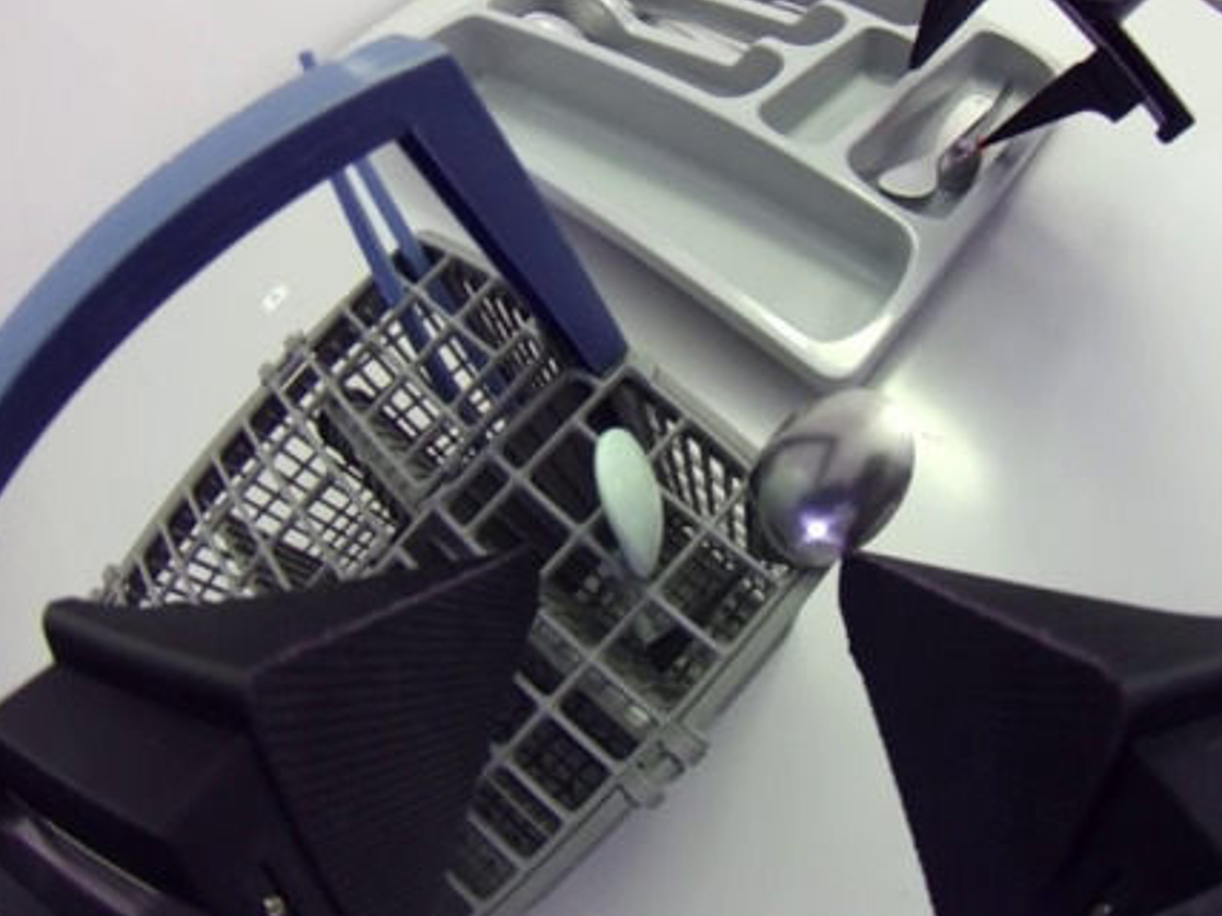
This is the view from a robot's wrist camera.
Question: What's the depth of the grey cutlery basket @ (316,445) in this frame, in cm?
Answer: 14.4 centimetres.

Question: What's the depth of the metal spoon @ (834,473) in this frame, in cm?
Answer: 10.7 centimetres.

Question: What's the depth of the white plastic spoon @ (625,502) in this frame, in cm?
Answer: 10.2 centimetres.

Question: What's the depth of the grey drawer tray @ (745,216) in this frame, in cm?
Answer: 32.0 centimetres.

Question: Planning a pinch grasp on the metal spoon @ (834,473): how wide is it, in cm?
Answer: 3.3 centimetres.

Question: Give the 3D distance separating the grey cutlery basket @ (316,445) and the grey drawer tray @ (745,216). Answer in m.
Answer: 0.238 metres.

